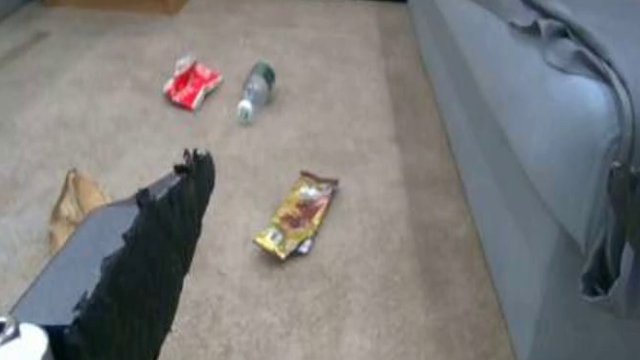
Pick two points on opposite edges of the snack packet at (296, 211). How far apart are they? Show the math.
Actual size ≈ 7.8 cm
Opposite edges: (282, 202), (318, 227)
Size in the image = √((318 - 282)² + (227 - 202)²) = 44 px
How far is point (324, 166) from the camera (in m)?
0.941
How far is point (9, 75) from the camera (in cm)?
112.1
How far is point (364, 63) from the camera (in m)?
1.379
